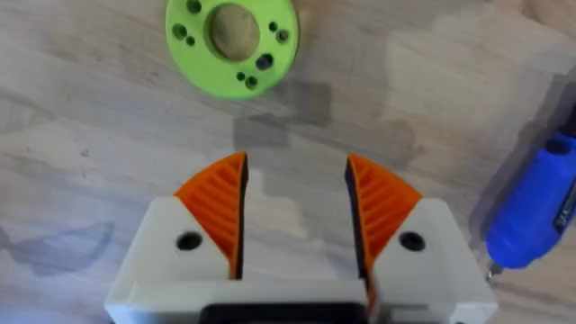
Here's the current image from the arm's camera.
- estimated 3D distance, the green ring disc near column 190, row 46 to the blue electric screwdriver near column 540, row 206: 11.4 in
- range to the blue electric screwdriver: 10.1 in
